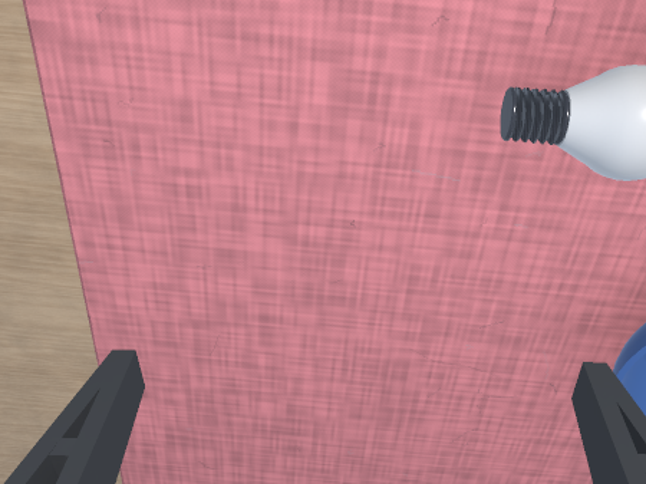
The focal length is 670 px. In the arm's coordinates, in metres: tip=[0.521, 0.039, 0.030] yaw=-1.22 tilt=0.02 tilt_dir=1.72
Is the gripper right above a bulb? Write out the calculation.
Bulb: at (606, 121)
Spot straight below the gripper: (371, 77)
Error right in the image ≈ 0.068 m
Error up in the image ≈ 0.002 m
Image right, in the arm's axes = (cos(yaw), sin(yaw)) = (cos(-1.22), sin(-1.22)) = (0.344, -0.939)
Image up, in the arm's axes = (-sin(yaw), cos(yaw)) = (0.939, 0.344)
Move = error right · image right + error up · image up = 0.068 · (0.344, -0.939) + 0.002 · (0.939, 0.344) = (0.025, -0.063) m
Target = tip + move = (0.521, 0.039) + (0.025, -0.063) = (0.546, -0.024) m
Length of the move = √(0.025² + (-0.063)²) = 0.068 m
Lined up (within 0.02 m)? 0.068 ≥ 0.02, so no
